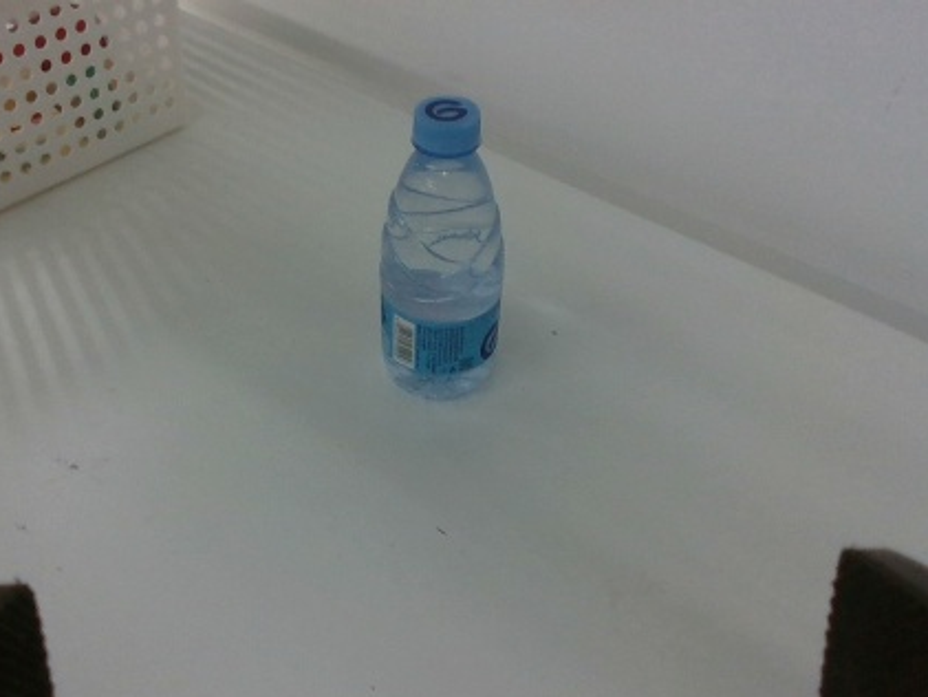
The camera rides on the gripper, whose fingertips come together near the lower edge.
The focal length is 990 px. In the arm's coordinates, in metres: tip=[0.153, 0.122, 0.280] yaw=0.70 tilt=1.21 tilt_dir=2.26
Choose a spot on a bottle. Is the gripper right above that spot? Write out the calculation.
Bottle: pixel (441, 252)
Going straight down, the gripper lands: below the picture
Gap right in the picture ≈ 0.019 m
Gap up in the picture ≈ 0.362 m
Picture right, in the arm's axes = (cos(yaw), sin(yaw)) = (cos(0.70), sin(0.70)) = (0.765, 0.644)
Picture up, in the arm's axes = (-sin(yaw), cos(yaw)) = (-0.644, 0.765)
Move = gap right × picture right + gap up × picture up = 0.019 × (0.765, 0.644) + 0.362 × (-0.644, 0.765) = (-0.219, 0.289) m
Target = tip + move = (0.153, 0.122) + (-0.219, 0.289) = (-0.066, 0.411) m
Distance to move = √((-0.219)² + 0.289²) = 0.363 m
Lined up (within 0.02 m)? 0.363 ≥ 0.02, so no
